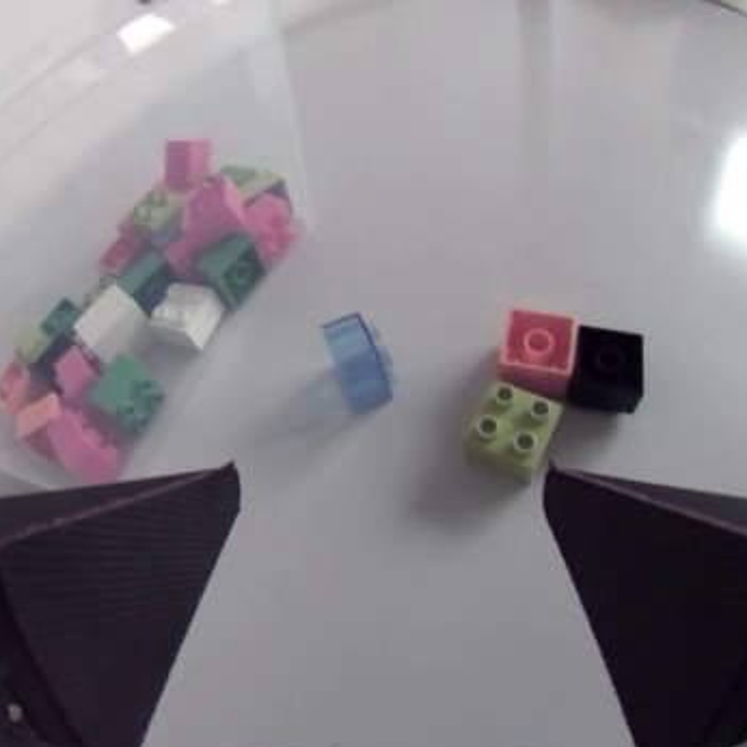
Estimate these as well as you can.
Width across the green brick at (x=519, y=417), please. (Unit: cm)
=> 3.3 centimeters
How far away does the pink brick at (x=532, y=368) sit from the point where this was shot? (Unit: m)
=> 0.203 meters
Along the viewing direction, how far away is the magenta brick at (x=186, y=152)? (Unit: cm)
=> 19.2 centimeters
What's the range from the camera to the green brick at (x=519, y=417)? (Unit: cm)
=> 19.5 centimeters
